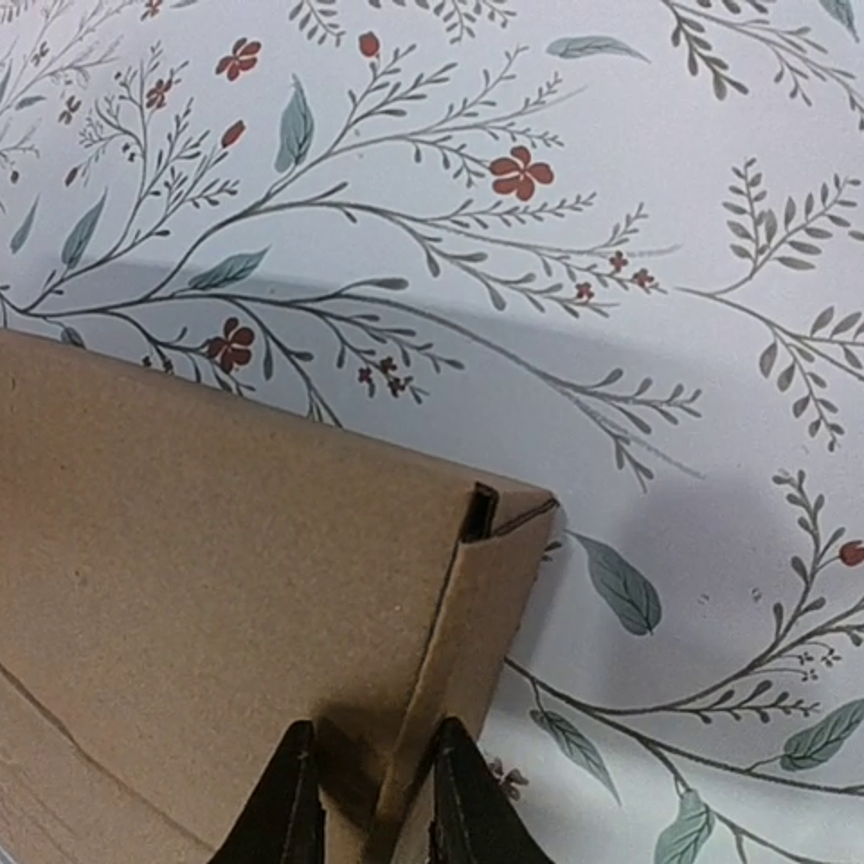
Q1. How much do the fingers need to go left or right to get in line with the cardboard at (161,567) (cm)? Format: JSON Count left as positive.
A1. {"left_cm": 3.9}

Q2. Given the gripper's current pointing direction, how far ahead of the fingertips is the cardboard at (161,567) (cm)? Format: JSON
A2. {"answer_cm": 2.5}

